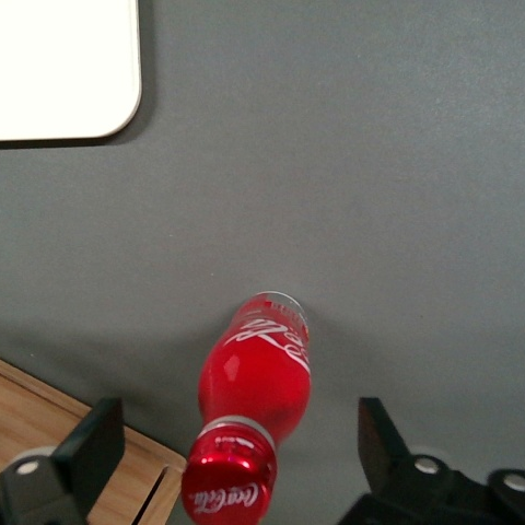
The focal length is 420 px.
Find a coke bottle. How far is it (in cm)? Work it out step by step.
Position in the image: (255, 374)
Edges: (199, 401), (299, 419)
Apparent span = sqrt((299 - 199)**2 + (419 - 401)**2) = 102 px
Real span ~ 4.3 cm
Depth = focal length * real span / apparent span = 420 * 4.3 / 102 = 17.7 cm
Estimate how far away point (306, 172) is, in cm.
29.4
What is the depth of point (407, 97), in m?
0.284
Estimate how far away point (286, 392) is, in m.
0.172
